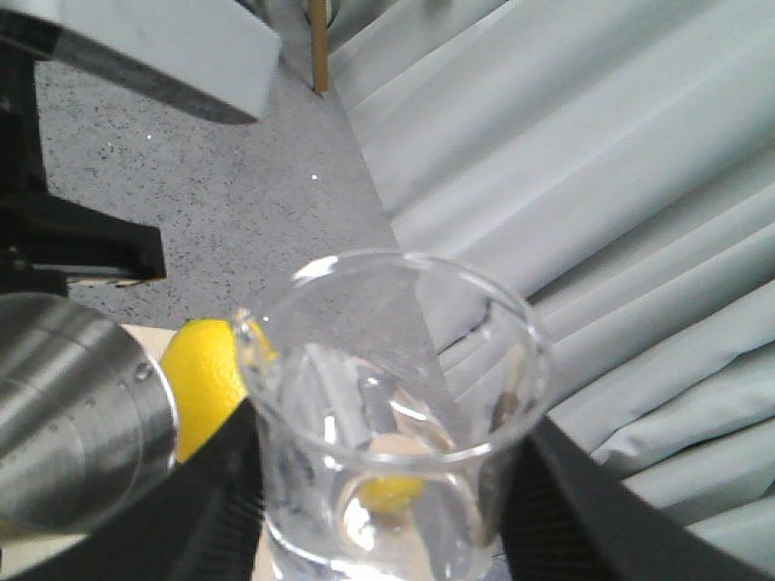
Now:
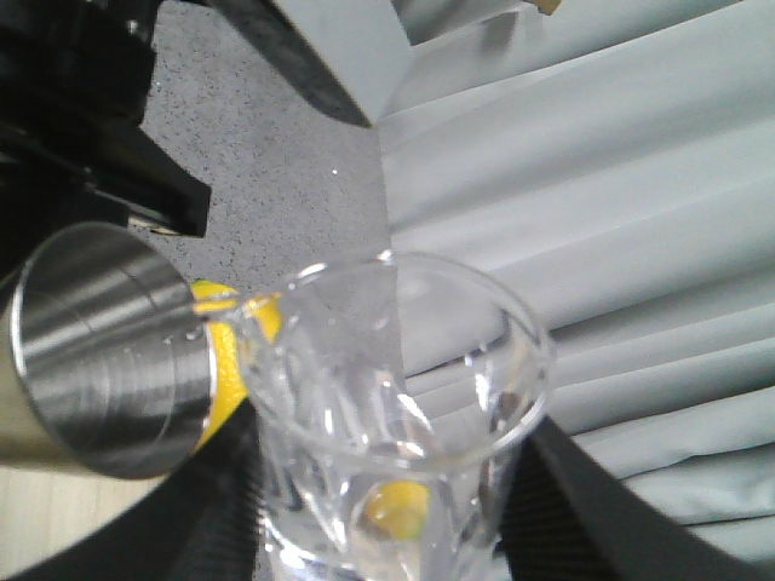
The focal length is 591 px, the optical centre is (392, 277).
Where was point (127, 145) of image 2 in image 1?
[37, 217]
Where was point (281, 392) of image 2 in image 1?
moved
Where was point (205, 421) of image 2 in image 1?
[172, 457]
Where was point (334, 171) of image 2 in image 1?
[314, 176]
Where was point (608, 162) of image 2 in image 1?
[582, 86]
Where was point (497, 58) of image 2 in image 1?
[444, 15]
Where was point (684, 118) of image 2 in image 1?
[645, 18]
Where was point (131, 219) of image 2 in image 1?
[79, 282]
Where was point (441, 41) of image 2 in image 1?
[386, 18]
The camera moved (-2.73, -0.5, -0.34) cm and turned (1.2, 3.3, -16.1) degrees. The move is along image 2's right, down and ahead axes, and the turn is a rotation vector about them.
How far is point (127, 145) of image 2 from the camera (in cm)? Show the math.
Match in image 1: (37, 217)
Lens distortion: small
Corrected for the turn = (37, 217) rotated by (-1.2, -3.3, 16.1) degrees = (21, 123)
Disparity in x = 21 − 127 = -106 px
Pixels from centre = 21 − 392 = -371 px
Depth = (focal length × move right − pixels from centre × move ahead) / disparity = (591 × (-2.73) − (-371) × (-0.34)) / (-106) = (-1613.43 − 126.14) / (-106) = -1739.57 / (-106) = 16.4 cm
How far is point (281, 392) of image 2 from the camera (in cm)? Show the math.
Match in image 1: it moved, so can't triangulate
Depth by eye ≈ 9.6 cm
